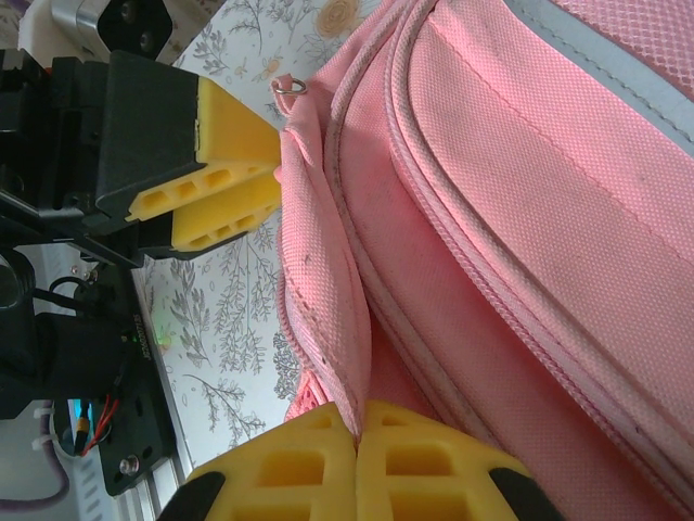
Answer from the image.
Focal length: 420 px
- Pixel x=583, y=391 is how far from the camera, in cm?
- It's about 9.8 cm away.
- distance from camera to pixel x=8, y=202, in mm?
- Approximately 139 mm.
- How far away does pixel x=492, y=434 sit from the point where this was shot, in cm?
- About 10.1 cm from the camera.
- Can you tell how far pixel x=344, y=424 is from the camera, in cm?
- That's 7.8 cm.
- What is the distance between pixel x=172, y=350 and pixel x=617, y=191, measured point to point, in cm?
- I get 31.4 cm.
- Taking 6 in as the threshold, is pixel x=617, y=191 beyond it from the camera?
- nope
